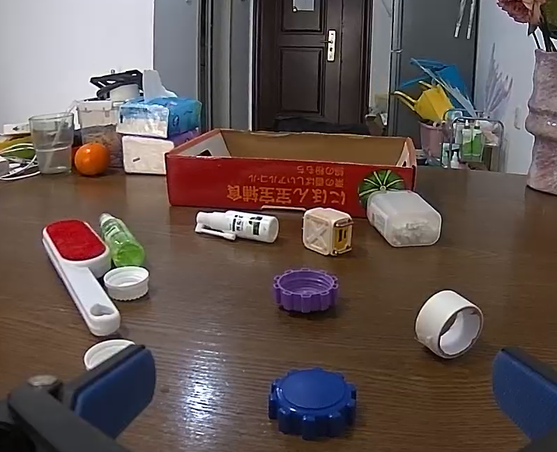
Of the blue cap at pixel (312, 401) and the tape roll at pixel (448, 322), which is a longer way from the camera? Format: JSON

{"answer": "tape roll"}

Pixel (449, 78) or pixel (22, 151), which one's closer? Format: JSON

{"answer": "pixel (22, 151)"}

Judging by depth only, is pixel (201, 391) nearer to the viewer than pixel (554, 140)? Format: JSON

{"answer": true}

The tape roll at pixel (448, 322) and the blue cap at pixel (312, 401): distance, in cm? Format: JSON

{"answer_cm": 11.8}

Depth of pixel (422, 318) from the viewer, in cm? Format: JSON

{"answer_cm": 36.3}

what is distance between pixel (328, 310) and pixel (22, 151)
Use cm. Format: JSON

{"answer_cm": 83.0}

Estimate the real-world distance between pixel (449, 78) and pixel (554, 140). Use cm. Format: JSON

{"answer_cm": 225.2}

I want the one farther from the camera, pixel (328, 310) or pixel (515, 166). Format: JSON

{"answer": "pixel (515, 166)"}

